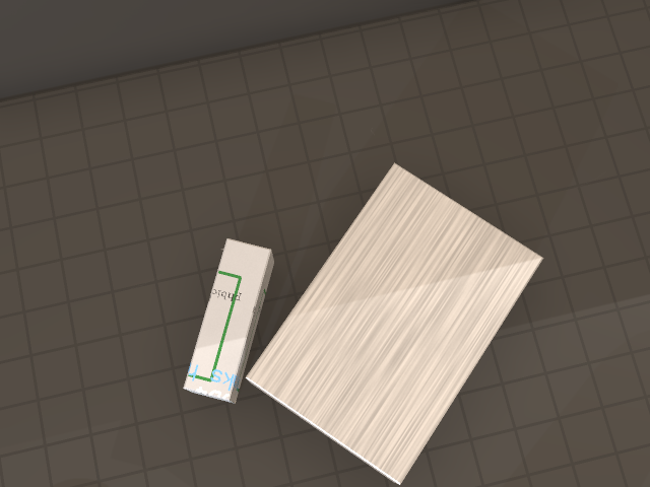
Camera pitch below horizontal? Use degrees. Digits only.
76
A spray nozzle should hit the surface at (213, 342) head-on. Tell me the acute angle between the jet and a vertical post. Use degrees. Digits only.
0
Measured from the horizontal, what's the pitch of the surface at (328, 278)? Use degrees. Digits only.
0
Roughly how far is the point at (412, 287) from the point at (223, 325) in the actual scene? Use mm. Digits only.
105
